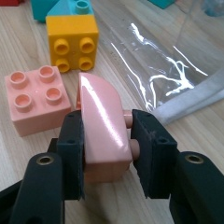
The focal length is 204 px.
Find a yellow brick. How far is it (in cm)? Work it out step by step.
Pixel: (74, 42)
Opposite edges: (71, 15), (74, 68)
Span in the image = √((74 − 71)² + (68 − 15)²) = 53 px
Real span ≈ 3.5 cm
Distance from the camera = focal length × real span / span in the image = 204 × 3.5 / 53 = 13.5 cm
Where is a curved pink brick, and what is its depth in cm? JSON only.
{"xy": [104, 126], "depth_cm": 8.6}
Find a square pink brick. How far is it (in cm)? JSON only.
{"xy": [35, 98], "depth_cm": 11.2}
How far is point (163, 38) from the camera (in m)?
0.177
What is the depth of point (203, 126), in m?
0.134
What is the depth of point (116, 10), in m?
0.193
